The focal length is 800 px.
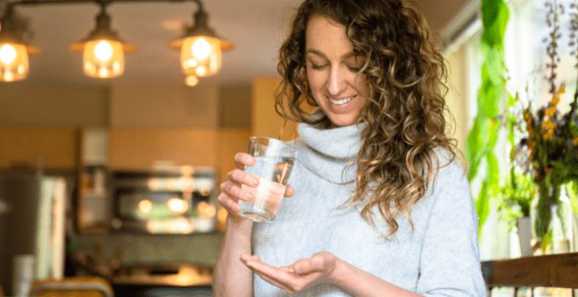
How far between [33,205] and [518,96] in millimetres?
4197

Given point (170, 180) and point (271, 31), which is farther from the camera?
point (170, 180)

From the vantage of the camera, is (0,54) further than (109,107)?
No

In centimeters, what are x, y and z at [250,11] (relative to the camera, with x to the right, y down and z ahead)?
(-24, -84, 493)

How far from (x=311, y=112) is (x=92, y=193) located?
19.4ft

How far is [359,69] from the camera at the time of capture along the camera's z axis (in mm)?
1299

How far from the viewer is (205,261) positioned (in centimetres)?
735

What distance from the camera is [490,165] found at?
257 cm

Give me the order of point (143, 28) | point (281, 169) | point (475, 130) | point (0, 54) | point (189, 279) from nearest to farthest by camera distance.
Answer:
point (281, 169) → point (475, 130) → point (0, 54) → point (143, 28) → point (189, 279)

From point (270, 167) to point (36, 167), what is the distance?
21.0 feet

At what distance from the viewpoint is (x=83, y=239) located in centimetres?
724

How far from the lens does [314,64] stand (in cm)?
132

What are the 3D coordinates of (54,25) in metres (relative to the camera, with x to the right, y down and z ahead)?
(-1.53, -0.80, 5.25)

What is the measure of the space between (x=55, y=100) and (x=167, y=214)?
1.54 m

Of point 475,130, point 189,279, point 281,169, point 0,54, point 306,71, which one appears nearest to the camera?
point 281,169

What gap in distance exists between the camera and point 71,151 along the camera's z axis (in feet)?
23.7

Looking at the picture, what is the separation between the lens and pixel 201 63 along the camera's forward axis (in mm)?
3367

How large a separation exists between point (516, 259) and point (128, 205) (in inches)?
222

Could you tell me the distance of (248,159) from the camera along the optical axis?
1197 millimetres

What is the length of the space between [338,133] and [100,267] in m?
5.68

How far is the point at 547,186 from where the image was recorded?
210 cm

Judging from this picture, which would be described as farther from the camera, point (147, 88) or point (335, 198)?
point (147, 88)

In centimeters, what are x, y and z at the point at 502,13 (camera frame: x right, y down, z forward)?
(62, -39, 234)
